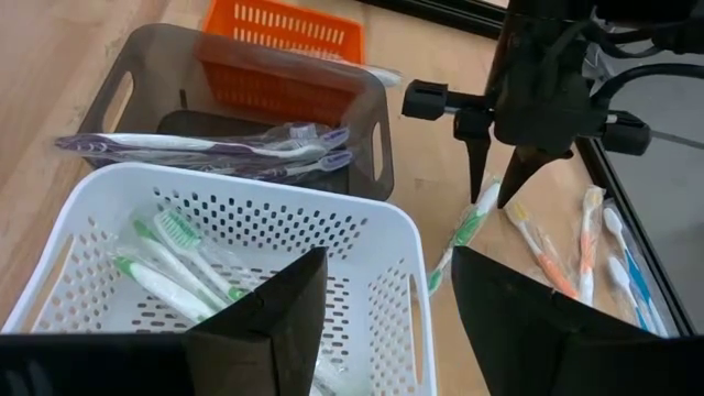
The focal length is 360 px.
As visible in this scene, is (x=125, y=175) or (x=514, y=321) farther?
(x=125, y=175)

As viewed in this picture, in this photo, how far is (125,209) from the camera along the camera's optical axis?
0.215 meters

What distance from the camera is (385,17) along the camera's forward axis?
51.6cm

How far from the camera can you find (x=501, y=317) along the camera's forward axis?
77 mm

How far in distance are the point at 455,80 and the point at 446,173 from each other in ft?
0.555

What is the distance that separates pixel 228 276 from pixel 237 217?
0.052 metres

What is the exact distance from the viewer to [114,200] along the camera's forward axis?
0.205m

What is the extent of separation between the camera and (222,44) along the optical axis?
28.4 centimetres

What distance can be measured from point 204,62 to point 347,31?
164 mm

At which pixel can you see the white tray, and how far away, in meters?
[402, 248], 0.236 meters

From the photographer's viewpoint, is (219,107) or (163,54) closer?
(163,54)

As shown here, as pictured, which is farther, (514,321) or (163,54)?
(163,54)

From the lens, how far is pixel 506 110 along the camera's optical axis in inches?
9.18

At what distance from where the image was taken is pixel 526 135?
23.6 cm

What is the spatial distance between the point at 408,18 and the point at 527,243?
0.374 m

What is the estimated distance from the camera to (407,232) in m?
0.230

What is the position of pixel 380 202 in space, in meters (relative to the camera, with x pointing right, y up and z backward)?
(0.017, -0.003, -0.229)

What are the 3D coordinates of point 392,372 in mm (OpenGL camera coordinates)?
(23, -105, -215)
